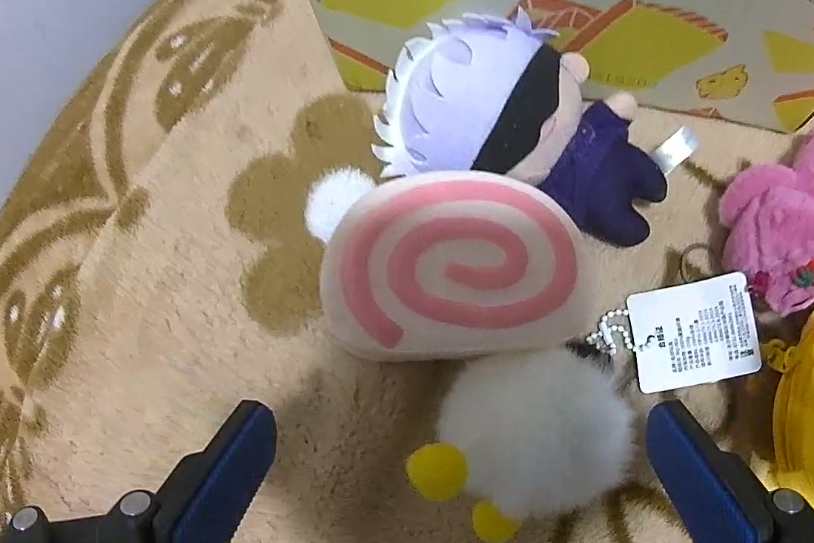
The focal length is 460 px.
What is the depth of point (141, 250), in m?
0.180
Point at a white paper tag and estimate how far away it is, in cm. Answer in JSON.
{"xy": [692, 331], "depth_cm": 16.3}
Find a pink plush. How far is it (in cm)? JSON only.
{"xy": [803, 221], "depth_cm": 13.6}
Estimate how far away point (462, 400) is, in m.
0.125
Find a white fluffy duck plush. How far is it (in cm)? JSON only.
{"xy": [535, 432], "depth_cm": 12.1}
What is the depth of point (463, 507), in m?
0.151
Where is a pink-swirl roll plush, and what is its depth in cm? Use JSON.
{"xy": [437, 264], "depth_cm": 12.2}
